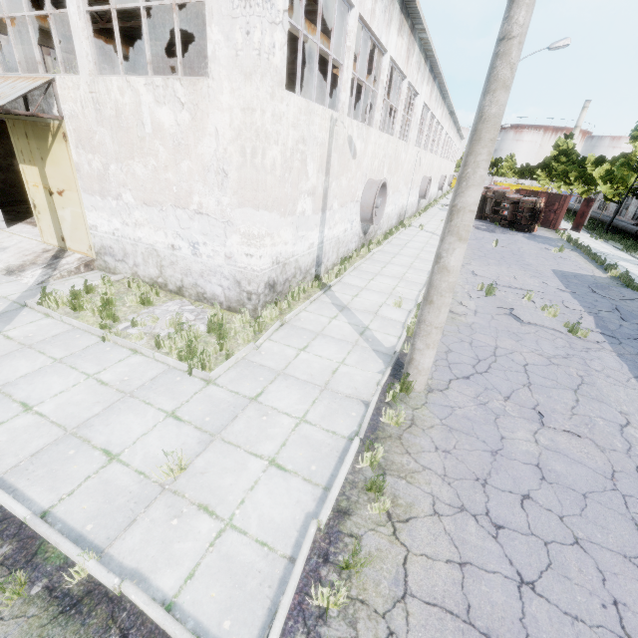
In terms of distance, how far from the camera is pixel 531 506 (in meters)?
4.55

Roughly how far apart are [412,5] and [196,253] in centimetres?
1362

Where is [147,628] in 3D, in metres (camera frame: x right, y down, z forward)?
(-1.64, 2.95, 3.04)

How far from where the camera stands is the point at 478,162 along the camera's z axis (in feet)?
15.5

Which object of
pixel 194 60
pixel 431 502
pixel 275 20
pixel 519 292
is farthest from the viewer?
pixel 194 60

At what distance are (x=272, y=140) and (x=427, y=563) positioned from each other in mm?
8071

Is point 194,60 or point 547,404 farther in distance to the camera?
point 194,60

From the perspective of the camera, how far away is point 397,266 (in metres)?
14.6

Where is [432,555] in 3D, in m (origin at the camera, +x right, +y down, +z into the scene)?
(1.37, 2.86, 3.85)

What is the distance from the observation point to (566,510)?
454 cm

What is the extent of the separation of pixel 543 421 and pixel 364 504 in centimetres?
416

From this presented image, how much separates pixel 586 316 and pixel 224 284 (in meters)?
12.1

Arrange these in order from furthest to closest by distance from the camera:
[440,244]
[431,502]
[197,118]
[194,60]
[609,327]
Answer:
[194,60] > [609,327] > [197,118] > [440,244] > [431,502]

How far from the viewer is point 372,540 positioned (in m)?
3.94

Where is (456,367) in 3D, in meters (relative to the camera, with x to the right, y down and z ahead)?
(3.26, 1.15, 7.59)

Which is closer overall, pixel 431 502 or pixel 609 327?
pixel 431 502

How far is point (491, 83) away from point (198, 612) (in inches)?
283

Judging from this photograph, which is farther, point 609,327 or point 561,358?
point 609,327

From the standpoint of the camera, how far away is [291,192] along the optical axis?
8570 millimetres

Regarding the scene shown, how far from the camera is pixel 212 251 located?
848 cm

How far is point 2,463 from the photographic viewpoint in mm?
4387

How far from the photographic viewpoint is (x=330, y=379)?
6730 millimetres

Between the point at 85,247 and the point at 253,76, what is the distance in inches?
322
